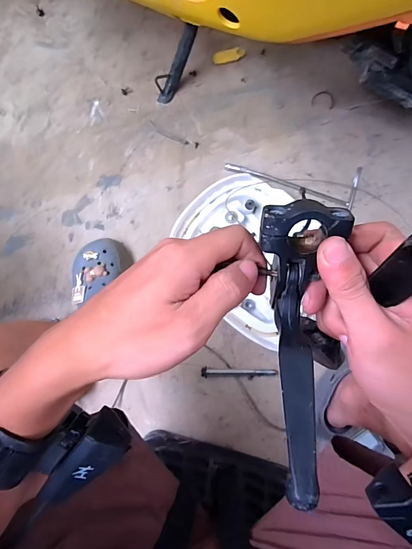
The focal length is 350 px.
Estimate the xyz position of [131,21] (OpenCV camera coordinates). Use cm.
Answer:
(-17.5, -59.3, 82.8)

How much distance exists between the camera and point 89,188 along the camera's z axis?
0.772 m

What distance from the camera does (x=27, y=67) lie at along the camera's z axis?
815 millimetres

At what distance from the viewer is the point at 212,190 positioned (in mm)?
734

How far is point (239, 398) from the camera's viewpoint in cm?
68.9

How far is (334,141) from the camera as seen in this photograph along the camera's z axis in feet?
2.556

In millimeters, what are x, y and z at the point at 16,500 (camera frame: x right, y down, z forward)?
(-128, 152, 237)

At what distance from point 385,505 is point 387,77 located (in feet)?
2.072

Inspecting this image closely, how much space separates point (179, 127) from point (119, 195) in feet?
0.677

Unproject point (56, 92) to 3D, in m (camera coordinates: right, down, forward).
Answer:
(-0.342, -0.417, 0.807)

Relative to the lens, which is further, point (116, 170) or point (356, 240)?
point (116, 170)

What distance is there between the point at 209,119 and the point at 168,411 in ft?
2.068

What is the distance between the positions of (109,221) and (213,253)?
1.995 ft

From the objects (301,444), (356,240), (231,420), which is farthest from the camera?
(231,420)

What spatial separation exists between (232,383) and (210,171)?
1.480 feet

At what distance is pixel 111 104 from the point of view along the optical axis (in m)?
0.803

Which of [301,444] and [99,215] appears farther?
[99,215]

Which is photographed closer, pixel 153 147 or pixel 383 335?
pixel 383 335

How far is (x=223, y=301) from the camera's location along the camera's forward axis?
0.188m

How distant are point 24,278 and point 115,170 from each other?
30.2 cm

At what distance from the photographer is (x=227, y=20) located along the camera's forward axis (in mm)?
598

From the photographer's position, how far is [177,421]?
691 mm

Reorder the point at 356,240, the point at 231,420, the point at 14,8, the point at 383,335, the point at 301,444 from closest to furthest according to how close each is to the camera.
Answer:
the point at 301,444
the point at 383,335
the point at 356,240
the point at 231,420
the point at 14,8
